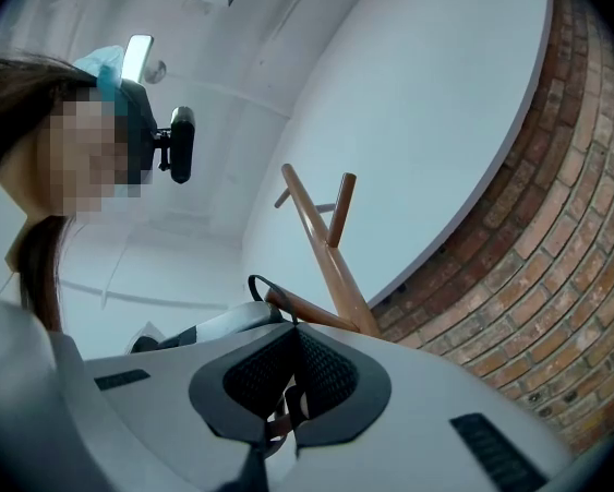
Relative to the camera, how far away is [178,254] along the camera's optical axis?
1759mm

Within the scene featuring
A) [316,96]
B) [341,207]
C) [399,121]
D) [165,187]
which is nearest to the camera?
[341,207]

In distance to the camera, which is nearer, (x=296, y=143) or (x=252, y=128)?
(x=296, y=143)

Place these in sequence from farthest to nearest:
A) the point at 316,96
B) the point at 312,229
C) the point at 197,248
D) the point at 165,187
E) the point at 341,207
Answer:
1. the point at 197,248
2. the point at 165,187
3. the point at 316,96
4. the point at 312,229
5. the point at 341,207

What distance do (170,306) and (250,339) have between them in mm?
1933

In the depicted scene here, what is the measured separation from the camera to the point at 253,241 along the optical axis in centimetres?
179.3

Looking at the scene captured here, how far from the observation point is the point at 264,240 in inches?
58.17

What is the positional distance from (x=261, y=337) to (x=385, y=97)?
0.870 metres

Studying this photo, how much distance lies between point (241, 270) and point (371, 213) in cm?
193.0

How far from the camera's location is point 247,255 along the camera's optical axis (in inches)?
77.26

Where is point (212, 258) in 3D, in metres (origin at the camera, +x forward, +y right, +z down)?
(1.993, -1.248, 0.166)

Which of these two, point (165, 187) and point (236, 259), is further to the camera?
point (236, 259)

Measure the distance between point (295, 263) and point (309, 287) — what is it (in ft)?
0.660

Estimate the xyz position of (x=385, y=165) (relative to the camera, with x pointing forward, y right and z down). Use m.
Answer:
(0.516, 0.280, -0.284)

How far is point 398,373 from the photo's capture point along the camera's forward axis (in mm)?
53

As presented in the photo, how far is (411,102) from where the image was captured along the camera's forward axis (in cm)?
41.6

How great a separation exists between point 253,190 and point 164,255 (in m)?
1.381

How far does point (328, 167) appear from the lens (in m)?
0.793

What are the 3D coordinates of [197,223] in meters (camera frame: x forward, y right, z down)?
(1.942, -1.451, -0.295)

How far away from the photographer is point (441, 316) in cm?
41.6

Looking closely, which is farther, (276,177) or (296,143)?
(276,177)

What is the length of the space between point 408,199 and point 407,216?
0.054 metres

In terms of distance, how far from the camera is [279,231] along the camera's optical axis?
3.996 ft
